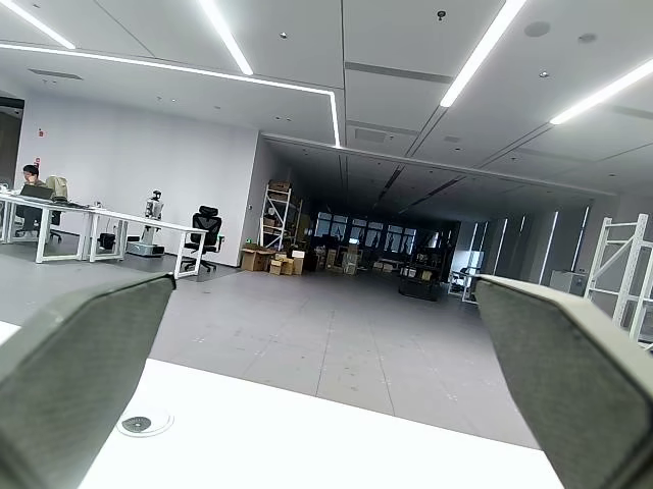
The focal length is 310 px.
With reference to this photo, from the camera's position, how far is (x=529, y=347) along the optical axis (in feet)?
0.246

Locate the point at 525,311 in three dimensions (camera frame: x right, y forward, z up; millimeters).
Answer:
(48, 75, -12)

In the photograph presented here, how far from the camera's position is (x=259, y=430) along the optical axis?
38.5cm

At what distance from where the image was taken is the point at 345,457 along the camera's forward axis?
0.364m

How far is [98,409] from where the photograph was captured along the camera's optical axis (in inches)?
2.48

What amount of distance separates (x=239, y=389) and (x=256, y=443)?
4.46 inches

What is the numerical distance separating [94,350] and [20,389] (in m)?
0.015

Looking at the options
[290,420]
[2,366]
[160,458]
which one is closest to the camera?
[2,366]

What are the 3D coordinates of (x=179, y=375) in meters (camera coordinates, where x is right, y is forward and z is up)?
(-0.222, 0.469, -0.172)

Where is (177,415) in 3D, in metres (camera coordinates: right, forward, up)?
(-0.184, 0.383, -0.189)

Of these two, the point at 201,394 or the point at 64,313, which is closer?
the point at 64,313

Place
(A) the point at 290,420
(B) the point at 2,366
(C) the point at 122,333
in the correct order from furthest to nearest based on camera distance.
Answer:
(A) the point at 290,420, (C) the point at 122,333, (B) the point at 2,366

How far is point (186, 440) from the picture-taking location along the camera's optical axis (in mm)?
347

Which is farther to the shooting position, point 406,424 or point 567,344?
point 406,424

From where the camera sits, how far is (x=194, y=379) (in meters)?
0.464

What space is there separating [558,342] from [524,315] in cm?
1.0

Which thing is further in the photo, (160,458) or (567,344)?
(160,458)

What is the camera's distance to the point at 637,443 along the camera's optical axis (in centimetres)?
5.1

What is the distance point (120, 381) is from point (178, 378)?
0.450 m

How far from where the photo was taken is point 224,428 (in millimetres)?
376

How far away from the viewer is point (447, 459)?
1.292ft

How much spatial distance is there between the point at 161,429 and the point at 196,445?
1.89 inches

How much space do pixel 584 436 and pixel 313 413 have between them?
1.384 feet
